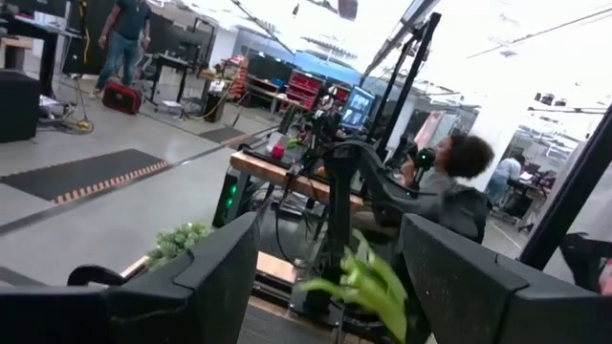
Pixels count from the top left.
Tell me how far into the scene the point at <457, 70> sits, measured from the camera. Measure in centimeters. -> About 450 centimeters from the camera.
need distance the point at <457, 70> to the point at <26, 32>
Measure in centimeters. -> I'd say 528 centimeters.
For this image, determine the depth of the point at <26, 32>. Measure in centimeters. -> That's 318 centimeters.
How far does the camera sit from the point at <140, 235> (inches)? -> Somewhere near 86 inches.
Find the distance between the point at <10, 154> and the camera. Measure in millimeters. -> Roughly 2613 millimeters from the viewpoint.
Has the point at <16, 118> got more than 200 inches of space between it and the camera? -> No.
